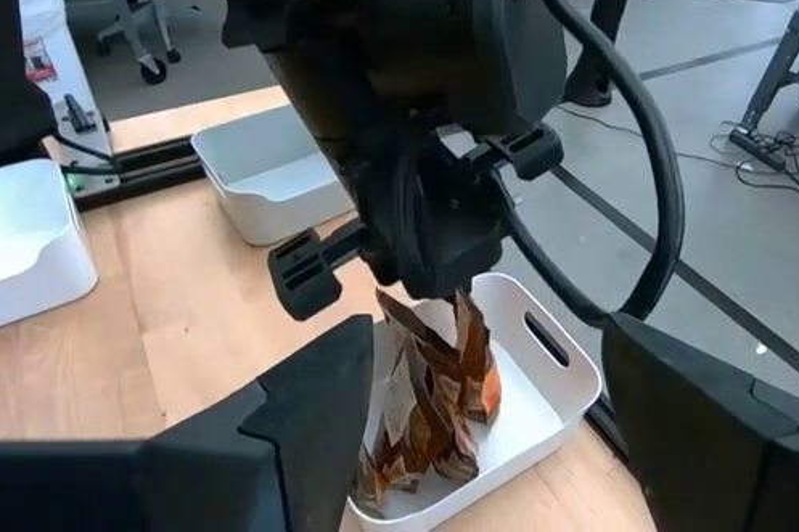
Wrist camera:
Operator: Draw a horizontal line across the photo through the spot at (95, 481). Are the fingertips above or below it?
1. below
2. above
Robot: 2. above
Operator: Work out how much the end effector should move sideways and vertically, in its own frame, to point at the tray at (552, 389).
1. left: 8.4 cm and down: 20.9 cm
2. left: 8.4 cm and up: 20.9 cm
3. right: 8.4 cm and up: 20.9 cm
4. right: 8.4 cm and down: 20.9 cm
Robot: 4. right: 8.4 cm and down: 20.9 cm
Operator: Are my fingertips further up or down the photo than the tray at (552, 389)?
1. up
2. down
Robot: 1. up
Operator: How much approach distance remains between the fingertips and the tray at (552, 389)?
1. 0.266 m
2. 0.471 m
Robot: 1. 0.266 m
